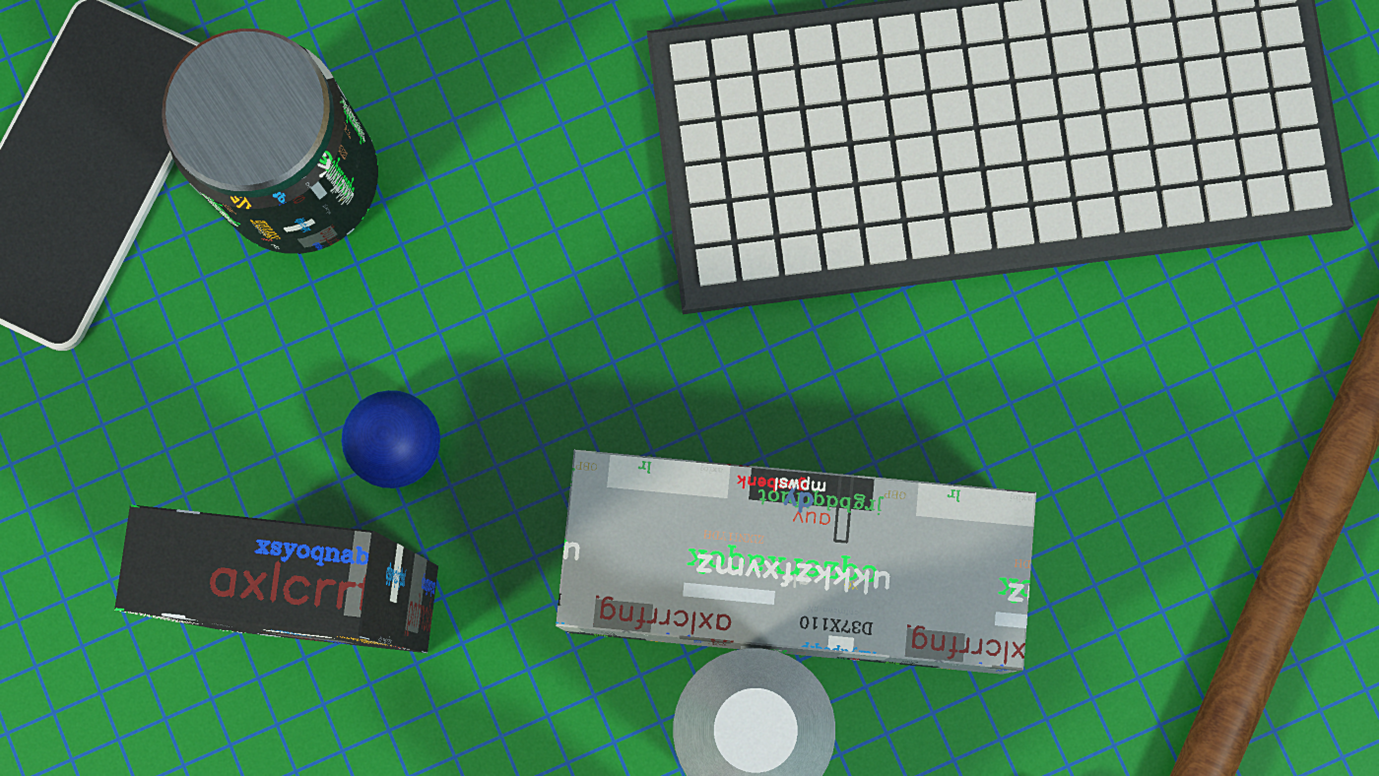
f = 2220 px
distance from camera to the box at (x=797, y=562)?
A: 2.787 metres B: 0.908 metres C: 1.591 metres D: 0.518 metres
B
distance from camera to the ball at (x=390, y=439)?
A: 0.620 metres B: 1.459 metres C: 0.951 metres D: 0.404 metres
C
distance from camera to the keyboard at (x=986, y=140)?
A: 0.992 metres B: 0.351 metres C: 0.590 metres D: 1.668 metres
A
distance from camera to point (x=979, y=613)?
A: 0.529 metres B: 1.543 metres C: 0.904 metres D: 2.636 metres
C
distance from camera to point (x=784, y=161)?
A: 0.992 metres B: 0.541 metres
A
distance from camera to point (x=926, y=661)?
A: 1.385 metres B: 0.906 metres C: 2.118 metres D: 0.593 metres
B
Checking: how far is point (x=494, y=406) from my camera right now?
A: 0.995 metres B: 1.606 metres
A
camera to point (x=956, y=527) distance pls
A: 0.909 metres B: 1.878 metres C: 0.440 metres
A
